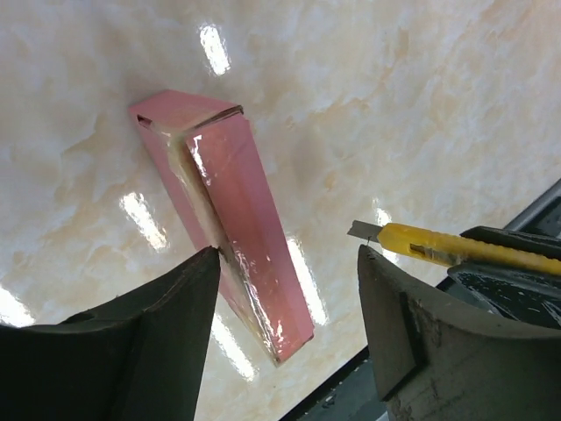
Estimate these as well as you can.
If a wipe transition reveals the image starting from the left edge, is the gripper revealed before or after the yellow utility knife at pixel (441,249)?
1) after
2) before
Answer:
2
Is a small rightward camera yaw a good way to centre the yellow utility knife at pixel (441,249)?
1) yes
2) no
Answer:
1
